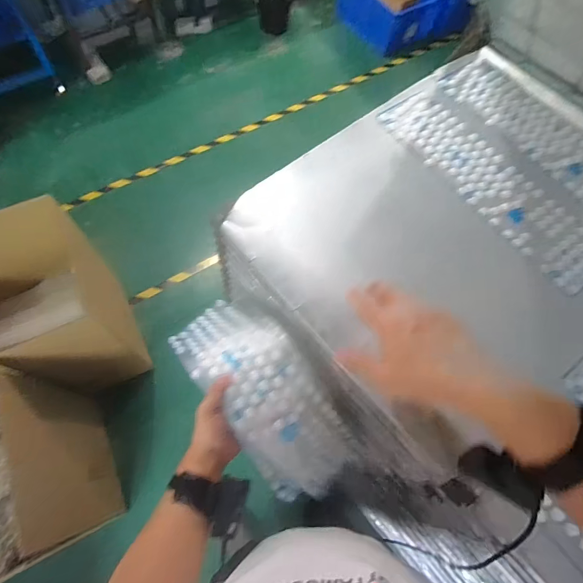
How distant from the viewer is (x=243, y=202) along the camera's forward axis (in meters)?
0.57

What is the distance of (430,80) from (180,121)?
7.094ft

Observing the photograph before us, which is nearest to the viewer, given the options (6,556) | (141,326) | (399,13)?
(6,556)

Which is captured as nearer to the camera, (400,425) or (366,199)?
(400,425)

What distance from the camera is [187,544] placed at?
384mm

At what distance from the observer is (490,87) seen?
717 millimetres

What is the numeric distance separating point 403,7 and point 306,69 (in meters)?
0.64

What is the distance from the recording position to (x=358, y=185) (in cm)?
61.6

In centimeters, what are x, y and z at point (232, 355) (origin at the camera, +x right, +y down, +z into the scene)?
(-8.5, 9.2, 48.8)

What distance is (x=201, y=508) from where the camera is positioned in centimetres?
40.9

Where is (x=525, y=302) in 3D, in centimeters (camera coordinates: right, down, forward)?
(33.0, 1.9, 53.4)

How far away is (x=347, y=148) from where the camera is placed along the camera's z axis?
644 millimetres

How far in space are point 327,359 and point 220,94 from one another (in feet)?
8.27

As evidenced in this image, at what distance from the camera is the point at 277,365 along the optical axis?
18.77 inches

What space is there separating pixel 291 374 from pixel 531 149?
57.1cm

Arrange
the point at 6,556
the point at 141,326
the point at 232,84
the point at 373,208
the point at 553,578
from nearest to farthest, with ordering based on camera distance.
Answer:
the point at 553,578 → the point at 373,208 → the point at 6,556 → the point at 141,326 → the point at 232,84

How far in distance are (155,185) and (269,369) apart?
1986 mm

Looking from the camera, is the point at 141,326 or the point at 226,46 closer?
the point at 141,326

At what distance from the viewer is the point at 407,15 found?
228.6 cm

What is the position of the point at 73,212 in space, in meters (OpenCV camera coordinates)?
(-1.219, -0.435, 1.920)

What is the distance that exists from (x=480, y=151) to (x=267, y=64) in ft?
7.58

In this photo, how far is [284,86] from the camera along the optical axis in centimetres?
260.6

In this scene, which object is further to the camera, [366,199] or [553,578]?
[366,199]
